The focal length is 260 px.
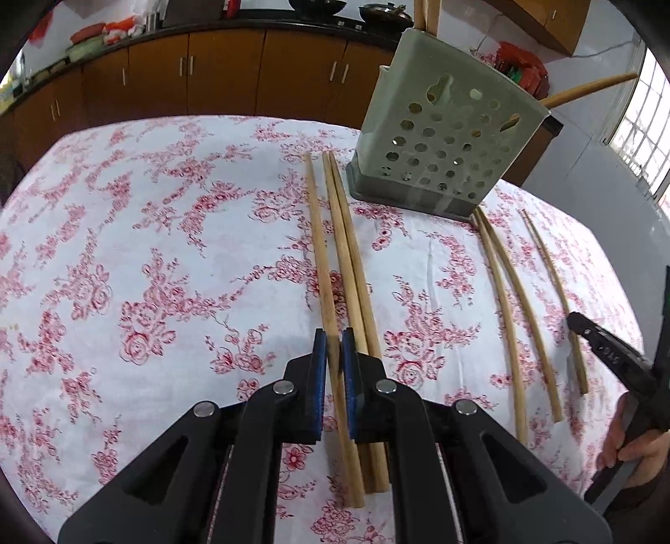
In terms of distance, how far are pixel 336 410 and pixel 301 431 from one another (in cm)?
4.9

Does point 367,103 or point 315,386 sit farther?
point 367,103

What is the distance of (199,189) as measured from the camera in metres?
0.170

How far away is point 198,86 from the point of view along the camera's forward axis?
89.2 centimetres

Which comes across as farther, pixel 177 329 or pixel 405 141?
pixel 405 141

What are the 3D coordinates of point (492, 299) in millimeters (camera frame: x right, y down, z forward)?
(124, 22, 176)

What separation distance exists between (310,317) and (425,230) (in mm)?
125

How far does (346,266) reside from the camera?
15.6 cm

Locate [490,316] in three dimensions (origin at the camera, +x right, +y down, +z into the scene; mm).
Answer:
(115, 33, 164)

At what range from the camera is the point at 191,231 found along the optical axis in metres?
0.148

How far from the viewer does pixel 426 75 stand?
116 millimetres

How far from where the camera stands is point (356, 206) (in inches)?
7.83

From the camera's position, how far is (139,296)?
114mm

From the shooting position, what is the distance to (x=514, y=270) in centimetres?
20.1

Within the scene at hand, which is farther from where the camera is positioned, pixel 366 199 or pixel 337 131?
pixel 337 131

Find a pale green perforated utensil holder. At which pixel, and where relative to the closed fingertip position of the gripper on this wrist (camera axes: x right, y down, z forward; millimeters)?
(444, 134), offset (79, -133, 23)

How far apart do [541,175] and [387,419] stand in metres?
2.075

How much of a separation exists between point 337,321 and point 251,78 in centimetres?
129.2
